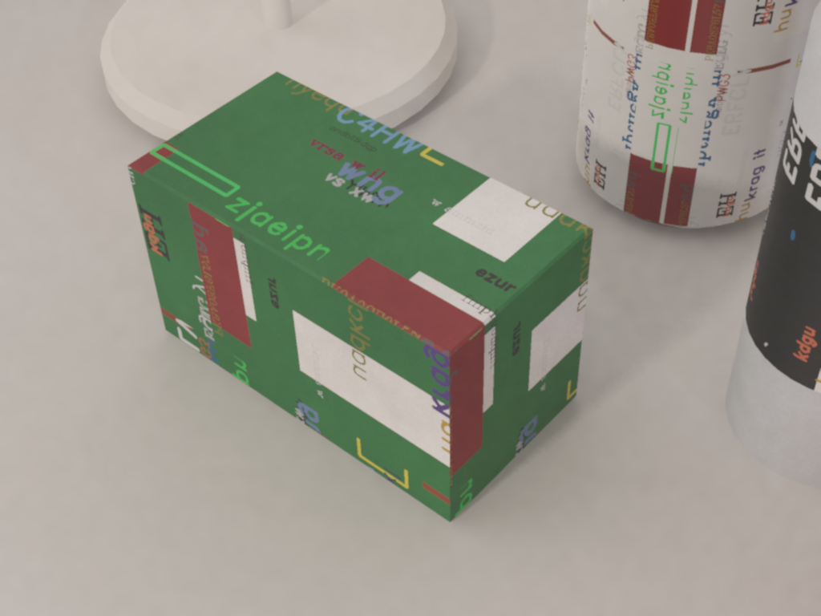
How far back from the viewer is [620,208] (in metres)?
0.459

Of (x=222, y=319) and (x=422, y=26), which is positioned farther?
(x=422, y=26)

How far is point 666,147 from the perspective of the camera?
431mm

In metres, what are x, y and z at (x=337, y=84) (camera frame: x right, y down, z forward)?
(-0.029, -0.089, 0.500)

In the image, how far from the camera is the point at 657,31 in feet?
1.322

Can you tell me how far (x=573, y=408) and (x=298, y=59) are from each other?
7.92 inches

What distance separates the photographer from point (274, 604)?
35.1cm

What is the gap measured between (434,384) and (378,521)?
0.061 m

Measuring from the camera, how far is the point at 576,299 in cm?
36.6

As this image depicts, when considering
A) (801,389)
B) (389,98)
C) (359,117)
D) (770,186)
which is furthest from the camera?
(389,98)

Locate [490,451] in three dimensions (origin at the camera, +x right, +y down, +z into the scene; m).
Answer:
(0.023, 0.042, 0.368)

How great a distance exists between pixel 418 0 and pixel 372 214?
0.215 metres

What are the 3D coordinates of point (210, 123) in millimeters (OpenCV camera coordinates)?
(-63, -58, 392)

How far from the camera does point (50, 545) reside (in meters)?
0.367

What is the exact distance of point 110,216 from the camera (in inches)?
18.63

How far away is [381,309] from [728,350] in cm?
14.2

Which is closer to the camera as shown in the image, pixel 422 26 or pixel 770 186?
pixel 770 186

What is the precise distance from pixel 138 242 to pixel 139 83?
0.260ft

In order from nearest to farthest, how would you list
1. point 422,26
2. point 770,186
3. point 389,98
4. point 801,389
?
point 801,389 < point 770,186 < point 389,98 < point 422,26

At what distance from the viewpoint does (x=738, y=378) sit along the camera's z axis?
1.247 ft

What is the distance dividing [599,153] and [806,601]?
179 mm

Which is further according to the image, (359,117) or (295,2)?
(295,2)

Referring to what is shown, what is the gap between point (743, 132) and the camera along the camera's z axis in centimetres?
42.4
